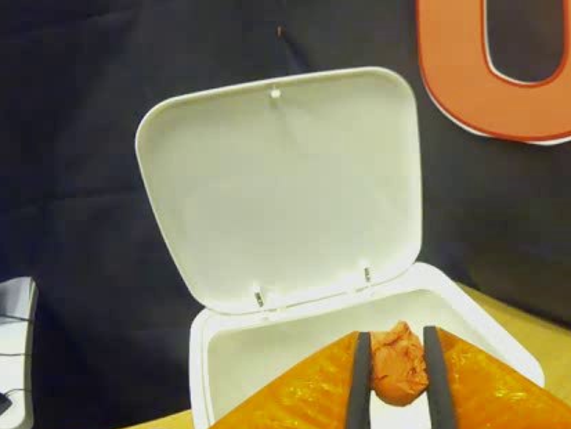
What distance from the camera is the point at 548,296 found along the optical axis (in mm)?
482

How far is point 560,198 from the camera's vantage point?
40.1 centimetres

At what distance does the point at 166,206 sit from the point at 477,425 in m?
0.251

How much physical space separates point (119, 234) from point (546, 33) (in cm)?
91.0

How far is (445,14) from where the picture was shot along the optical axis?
0.428 metres

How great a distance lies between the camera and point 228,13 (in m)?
0.635

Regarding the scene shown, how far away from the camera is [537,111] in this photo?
0.383 metres

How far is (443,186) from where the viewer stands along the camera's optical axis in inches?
21.11

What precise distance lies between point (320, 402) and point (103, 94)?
789 mm

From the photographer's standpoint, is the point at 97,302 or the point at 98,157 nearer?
the point at 98,157

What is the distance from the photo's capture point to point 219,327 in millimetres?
345

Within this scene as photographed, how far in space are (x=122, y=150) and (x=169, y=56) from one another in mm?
231

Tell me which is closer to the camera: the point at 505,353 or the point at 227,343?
the point at 505,353

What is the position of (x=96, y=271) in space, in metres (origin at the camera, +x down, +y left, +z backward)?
(0.163, 0.441, -0.957)

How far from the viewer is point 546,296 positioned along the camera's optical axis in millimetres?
483

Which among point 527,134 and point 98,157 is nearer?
point 527,134

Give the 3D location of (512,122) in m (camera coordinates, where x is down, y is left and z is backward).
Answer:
(-0.106, -0.237, -0.413)

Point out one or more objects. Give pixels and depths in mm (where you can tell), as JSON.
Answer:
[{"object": "raised lid", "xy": [281, 190]}, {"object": "crumpled paper", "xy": [398, 367], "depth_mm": 125}]
